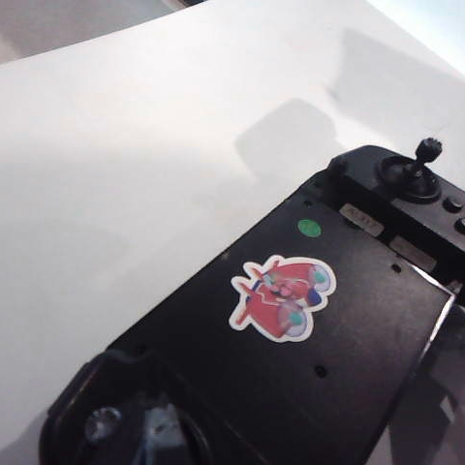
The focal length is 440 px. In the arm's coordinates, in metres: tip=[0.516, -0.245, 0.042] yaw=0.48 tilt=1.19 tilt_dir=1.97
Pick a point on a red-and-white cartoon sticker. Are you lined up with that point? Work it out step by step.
Red-and-white cartoon sticker: at (283, 296)
Going straight down, the gripper lands: below the image
Offset right in the image ≈ 0.051 m
Offset up in the image ≈ 0.057 m
Image right, in the arm's axes = (cos(yaw), sin(yaw)) = (cos(0.48), sin(0.48)) = (0.887, 0.462)
Image up, in the arm's axes = (-sin(yaw), cos(yaw)) = (-0.462, 0.887)
Move = offset right · image right + offset up · image up = 0.051 · (0.887, 0.462) + 0.057 · (-0.462, 0.887) = (0.019, 0.074) m
New position = tip + move = (0.516, -0.245) + (0.019, 0.074) = (0.535, -0.171) m
Length of the move = √(0.019² + 0.074²) = 0.076 m
Lined up (within 0.02 m)? 0.076 ≥ 0.02, so no
